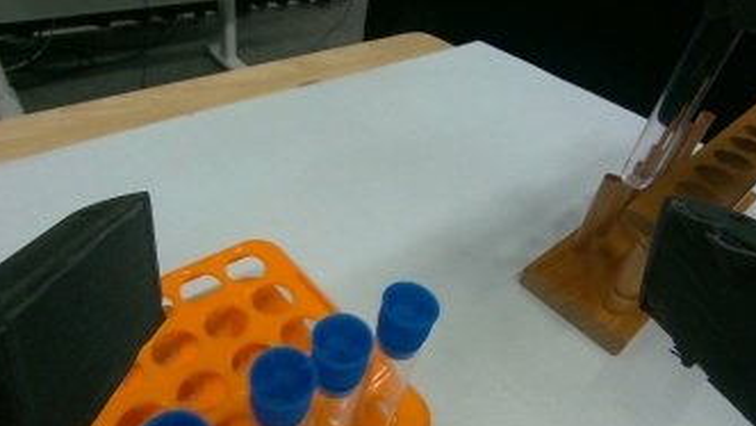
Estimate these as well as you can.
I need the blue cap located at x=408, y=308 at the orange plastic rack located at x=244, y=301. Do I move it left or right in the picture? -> left
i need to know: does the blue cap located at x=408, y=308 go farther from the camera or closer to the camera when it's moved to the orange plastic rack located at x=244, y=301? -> farther
